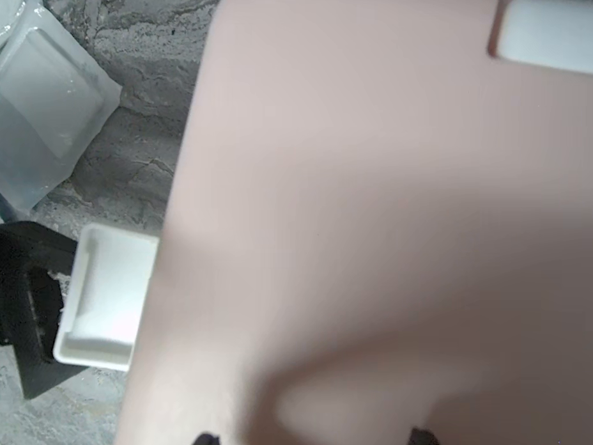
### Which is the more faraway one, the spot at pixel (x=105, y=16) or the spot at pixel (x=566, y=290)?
The spot at pixel (x=105, y=16).

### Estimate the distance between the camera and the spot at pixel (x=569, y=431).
About 3.5 inches.

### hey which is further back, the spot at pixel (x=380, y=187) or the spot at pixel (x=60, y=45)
The spot at pixel (x=60, y=45).

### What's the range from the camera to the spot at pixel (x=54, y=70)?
About 11.8 inches.

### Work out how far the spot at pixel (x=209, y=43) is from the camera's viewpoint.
About 4.4 inches.

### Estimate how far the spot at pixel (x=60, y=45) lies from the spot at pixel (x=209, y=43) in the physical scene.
About 9.6 inches.

